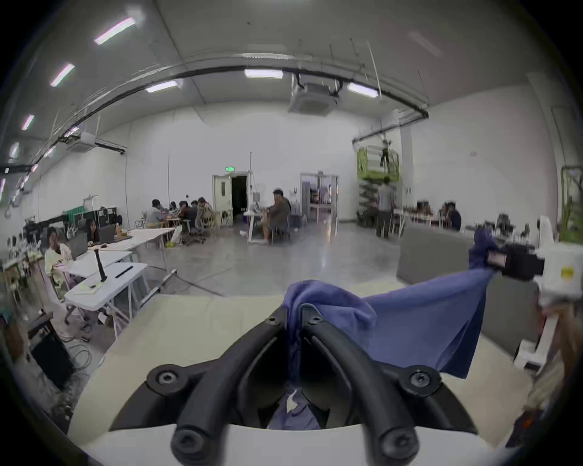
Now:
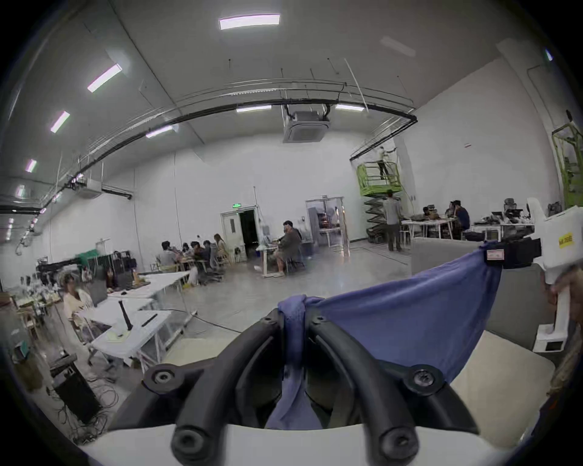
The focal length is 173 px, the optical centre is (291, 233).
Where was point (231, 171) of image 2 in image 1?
[229, 134]
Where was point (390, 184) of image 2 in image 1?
[388, 172]
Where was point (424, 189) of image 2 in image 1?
[422, 185]
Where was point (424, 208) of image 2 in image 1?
[418, 203]
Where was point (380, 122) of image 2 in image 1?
[390, 110]
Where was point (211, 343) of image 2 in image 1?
[186, 302]
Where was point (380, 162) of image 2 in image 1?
[384, 150]
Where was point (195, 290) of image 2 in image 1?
[177, 249]
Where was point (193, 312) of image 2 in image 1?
[172, 271]
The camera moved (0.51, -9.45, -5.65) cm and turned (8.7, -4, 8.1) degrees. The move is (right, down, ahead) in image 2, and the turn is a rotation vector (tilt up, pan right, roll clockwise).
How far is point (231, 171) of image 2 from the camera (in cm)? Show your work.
Same point in image 1: (229, 134)
Lens distortion: too large to triangulate
Depth ≈ 655.9 cm
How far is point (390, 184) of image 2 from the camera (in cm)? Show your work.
Same point in image 1: (388, 172)
Lens distortion: too large to triangulate
Depth ≈ 634.8 cm
